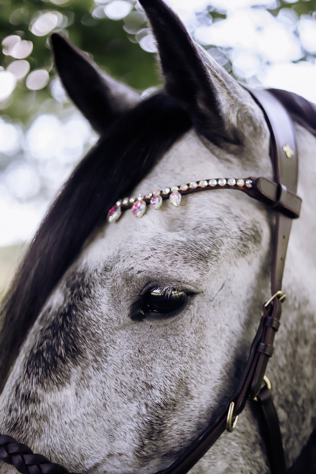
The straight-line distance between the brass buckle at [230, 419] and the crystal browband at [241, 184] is 20.7 centimetres.
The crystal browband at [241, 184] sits 39.0 centimetres from the camera.
